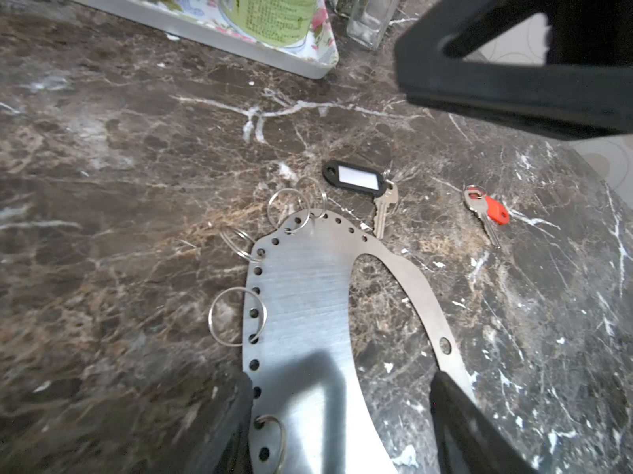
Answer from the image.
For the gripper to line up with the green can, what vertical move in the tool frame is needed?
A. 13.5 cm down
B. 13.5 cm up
B
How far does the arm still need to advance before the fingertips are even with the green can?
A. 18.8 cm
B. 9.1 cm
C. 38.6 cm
A
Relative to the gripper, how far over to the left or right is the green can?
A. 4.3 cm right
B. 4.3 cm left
B
